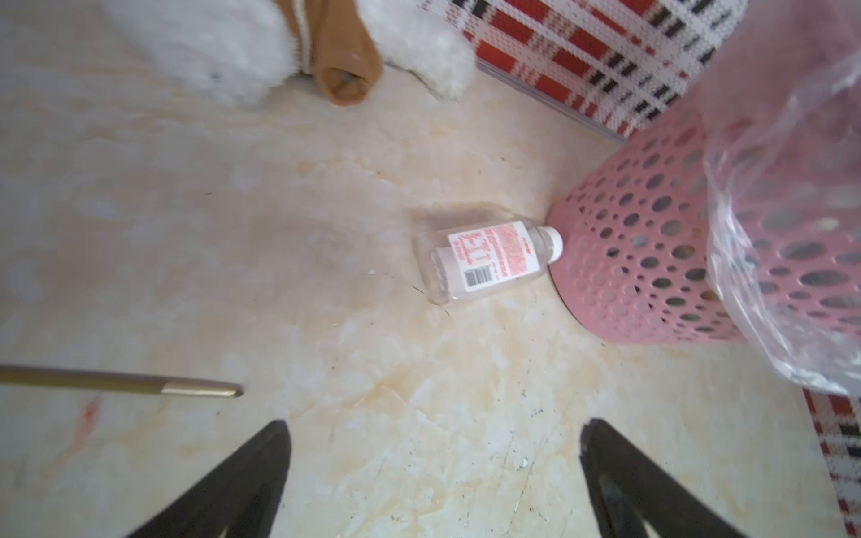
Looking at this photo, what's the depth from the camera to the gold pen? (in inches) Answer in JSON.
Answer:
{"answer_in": 7.2}
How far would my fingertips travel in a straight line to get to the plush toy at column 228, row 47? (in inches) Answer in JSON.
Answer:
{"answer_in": 10.5}
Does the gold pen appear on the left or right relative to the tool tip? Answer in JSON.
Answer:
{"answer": "left"}
